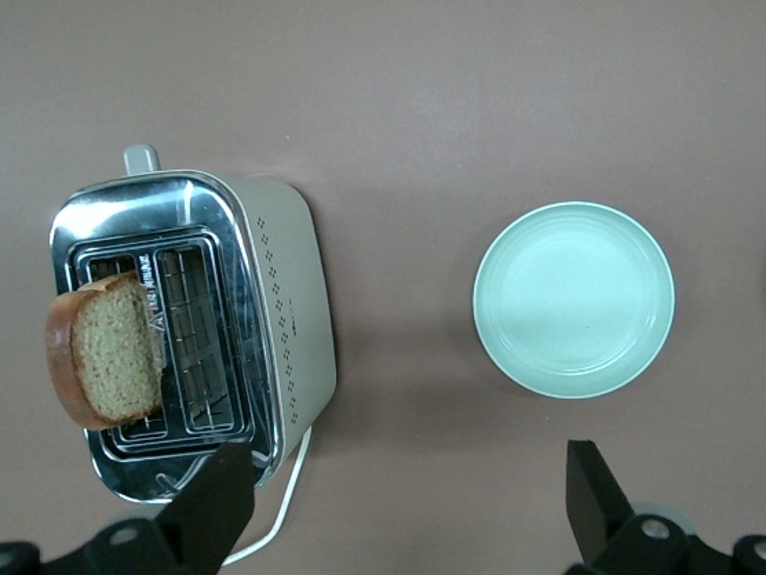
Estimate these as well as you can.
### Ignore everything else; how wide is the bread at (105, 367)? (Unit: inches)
Approximately 2.9 inches.

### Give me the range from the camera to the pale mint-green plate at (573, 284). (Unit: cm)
Around 54.5 centimeters.

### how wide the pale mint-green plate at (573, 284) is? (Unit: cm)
I'd put it at 20.0 centimeters.

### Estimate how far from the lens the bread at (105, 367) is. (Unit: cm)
I'd say 36.7 centimeters.

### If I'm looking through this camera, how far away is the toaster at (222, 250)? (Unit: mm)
About 381 millimeters.

